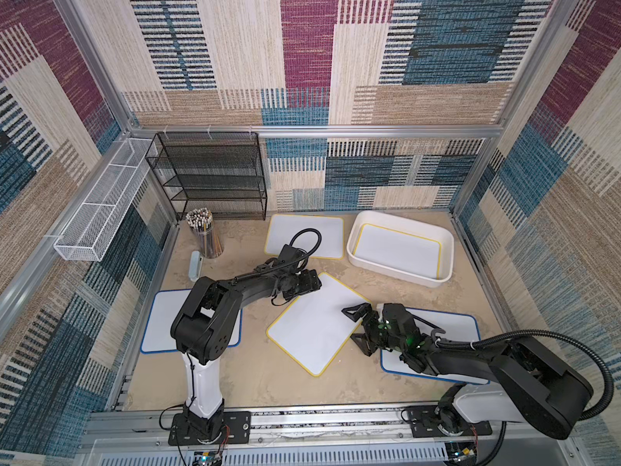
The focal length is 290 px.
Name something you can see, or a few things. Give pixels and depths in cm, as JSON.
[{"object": "white wire basket", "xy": [87, 236], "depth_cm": 71.5}, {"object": "pencil cup holder", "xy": [200, 220], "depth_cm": 95.9}, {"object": "black mesh shelf rack", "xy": [220, 172], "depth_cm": 111.5}]
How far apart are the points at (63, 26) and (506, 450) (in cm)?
148.4
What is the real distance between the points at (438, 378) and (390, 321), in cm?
28.0
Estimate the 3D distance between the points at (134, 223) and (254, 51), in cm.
66.1
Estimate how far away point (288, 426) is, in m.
0.763
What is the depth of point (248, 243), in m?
1.142
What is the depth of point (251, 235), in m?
1.164
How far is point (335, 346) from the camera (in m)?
0.881
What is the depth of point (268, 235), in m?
1.167
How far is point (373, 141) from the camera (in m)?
1.035
